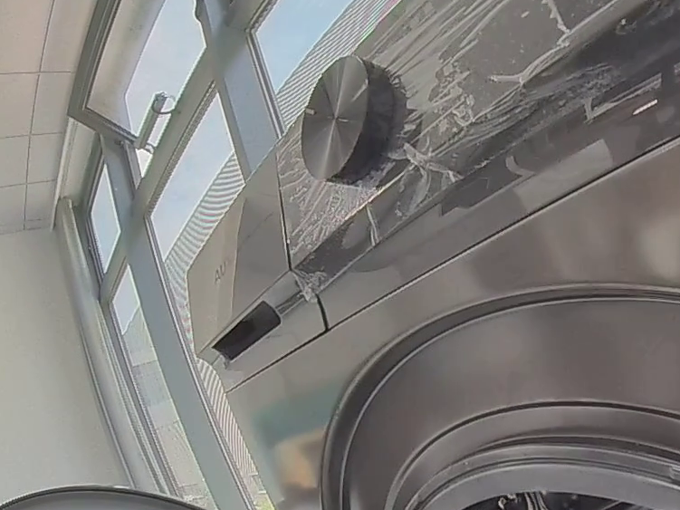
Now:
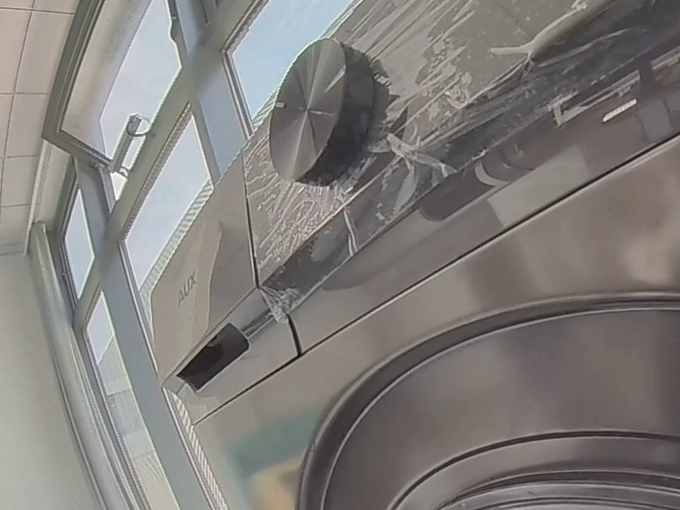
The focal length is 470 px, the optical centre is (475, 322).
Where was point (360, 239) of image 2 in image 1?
[382, 232]
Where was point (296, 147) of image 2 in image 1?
[326, 150]
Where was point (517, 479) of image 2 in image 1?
[521, 441]
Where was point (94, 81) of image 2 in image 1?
[119, 60]
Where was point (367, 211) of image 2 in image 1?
[387, 209]
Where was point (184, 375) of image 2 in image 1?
[218, 347]
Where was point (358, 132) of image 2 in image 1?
[379, 140]
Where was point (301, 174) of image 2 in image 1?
[331, 174]
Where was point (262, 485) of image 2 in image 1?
[285, 454]
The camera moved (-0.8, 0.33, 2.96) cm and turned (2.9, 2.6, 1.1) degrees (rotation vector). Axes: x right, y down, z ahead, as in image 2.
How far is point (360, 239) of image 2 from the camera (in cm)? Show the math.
Match in image 1: (382, 232)
Lens distortion: small
Without the rotation = (382, 232) rotated by (-2.9, -2.6, -1.1) degrees = (359, 258)
Shift in y = 258 - 239 = 19 px
Pixels from centre = 258 - 322 = -64 px
Depth = (focal length × move down - pixels from centre × move ahead) / shift = (470 × 0.33 - (-64) × 2.96) / 19 = (155.1 - (-189.44)) / 19 = 344.54 / 19 = 18.1 cm
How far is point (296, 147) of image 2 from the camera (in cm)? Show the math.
Match in image 1: (326, 150)
Lens distortion: too large to triangulate
Depth ≈ 17.5 cm
